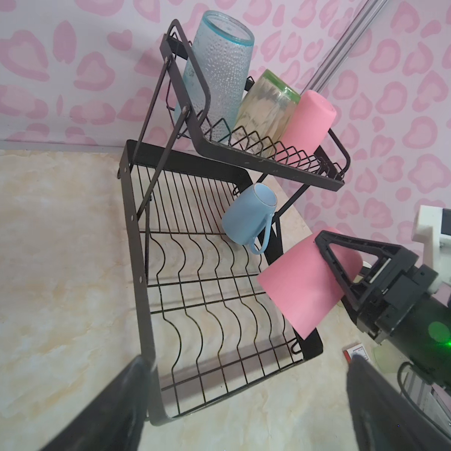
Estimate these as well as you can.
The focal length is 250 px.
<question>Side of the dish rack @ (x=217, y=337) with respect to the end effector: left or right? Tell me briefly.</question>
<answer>Going by the photo, left.</answer>
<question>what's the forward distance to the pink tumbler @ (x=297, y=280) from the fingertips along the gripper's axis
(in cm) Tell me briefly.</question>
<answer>14.9cm more.</answer>
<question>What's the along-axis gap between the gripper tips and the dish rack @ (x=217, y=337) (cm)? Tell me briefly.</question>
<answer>21.3cm in the pointing direction.</answer>
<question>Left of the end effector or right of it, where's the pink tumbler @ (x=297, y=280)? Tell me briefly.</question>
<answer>Easy: right.</answer>
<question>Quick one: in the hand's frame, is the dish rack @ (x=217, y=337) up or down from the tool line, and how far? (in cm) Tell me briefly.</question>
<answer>It's 23.4cm down in the gripper's frame.</answer>
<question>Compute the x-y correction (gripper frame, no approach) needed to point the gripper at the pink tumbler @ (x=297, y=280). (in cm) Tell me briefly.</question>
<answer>It's 5.2cm right and 8.0cm down in the gripper's frame.</answer>
